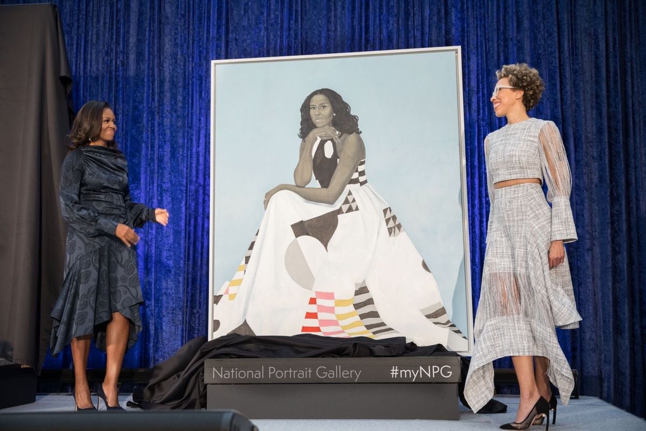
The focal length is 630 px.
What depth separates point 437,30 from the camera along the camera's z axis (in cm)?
415

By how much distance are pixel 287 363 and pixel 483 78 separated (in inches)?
90.6

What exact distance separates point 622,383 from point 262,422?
7.30 feet

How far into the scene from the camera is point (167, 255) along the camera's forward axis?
13.7 feet

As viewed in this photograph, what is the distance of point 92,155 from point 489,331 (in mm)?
1922

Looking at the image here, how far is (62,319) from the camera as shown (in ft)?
9.18

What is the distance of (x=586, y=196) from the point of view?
3.86 metres

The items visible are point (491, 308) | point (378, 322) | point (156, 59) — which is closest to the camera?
point (491, 308)

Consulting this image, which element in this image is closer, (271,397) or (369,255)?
(271,397)

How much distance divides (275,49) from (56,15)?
1.42 meters

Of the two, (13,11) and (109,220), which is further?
(13,11)

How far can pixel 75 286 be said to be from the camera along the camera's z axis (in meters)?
2.82

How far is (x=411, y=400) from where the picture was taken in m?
2.76

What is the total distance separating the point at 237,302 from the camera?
12.5ft

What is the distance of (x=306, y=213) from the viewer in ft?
12.8

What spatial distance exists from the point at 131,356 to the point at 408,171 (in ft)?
7.01

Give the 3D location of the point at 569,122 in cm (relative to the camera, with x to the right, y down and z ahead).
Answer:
(153, -58, 392)

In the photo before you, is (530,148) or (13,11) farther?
(13,11)

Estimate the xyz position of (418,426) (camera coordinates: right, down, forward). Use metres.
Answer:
(0.39, 0.85, 2.56)

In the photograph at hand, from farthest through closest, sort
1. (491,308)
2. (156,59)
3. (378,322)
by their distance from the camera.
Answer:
1. (156,59)
2. (378,322)
3. (491,308)

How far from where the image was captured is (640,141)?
378 cm

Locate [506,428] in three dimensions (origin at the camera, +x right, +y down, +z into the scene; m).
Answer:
(0.70, 0.82, 2.43)

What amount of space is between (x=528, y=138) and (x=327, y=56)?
1.75 m
